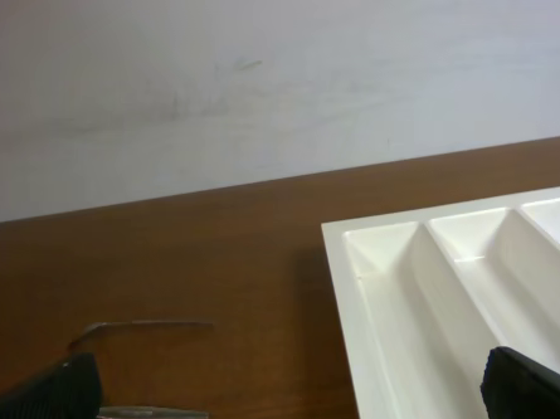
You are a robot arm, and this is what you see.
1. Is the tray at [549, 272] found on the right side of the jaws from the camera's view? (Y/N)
Y
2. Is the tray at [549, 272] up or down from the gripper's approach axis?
down
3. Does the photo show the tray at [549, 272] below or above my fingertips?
above
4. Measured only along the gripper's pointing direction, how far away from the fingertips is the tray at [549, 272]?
0.196 meters
